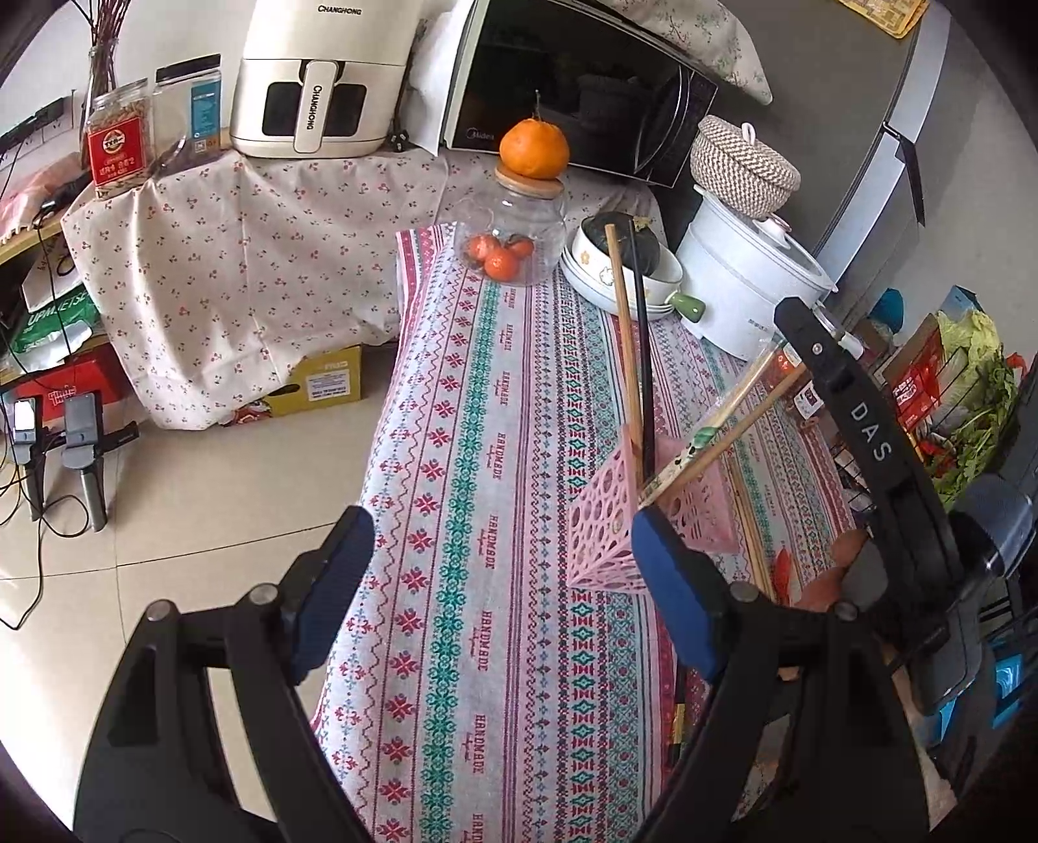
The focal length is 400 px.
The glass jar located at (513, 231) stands 119 mm high.
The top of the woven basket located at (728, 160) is 270 mm above the table.
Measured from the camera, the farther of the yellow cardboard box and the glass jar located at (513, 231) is the yellow cardboard box.
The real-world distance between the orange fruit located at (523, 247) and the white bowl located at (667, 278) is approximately 189 mm.
